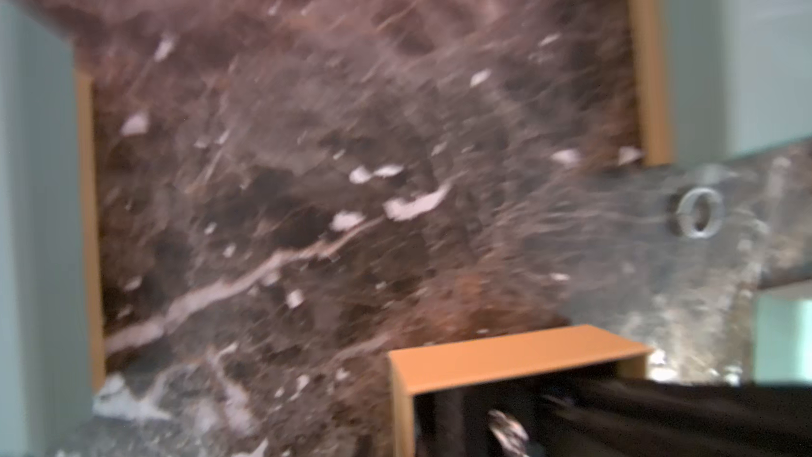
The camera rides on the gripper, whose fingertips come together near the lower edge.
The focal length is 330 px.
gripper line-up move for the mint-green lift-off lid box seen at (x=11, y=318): 7 cm left; 5 cm up.
